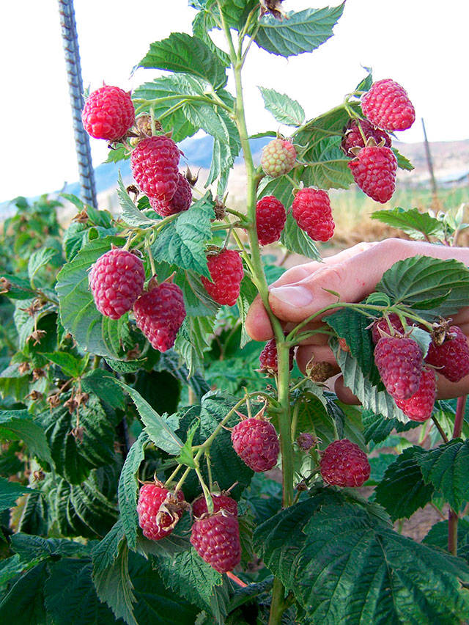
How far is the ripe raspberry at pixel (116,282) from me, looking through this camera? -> 0.326 metres from the camera.
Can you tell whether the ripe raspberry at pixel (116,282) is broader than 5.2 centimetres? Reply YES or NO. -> NO
